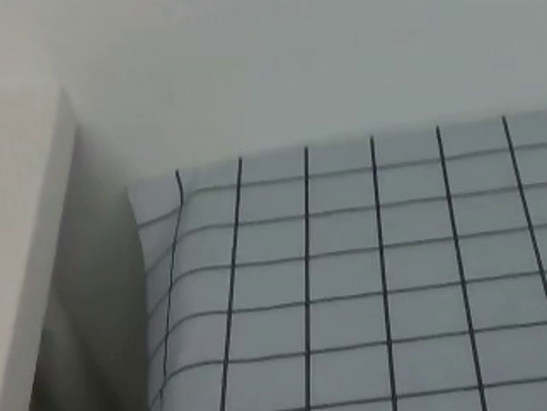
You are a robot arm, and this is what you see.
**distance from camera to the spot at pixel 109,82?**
It's roughly 74.7 centimetres from the lens.

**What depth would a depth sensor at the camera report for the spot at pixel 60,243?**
The camera is 85.9 centimetres from the spot at pixel 60,243.

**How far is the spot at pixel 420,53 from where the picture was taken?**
Close to 72.8 centimetres.

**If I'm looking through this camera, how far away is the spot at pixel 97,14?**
About 70.8 centimetres.

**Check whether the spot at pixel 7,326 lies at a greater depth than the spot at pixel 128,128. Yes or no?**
no

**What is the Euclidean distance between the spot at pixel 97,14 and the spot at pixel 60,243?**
Approximately 22.5 centimetres.

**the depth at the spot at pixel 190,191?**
That's 78.2 centimetres.

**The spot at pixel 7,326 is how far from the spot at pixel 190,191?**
Estimated: 23.0 centimetres.

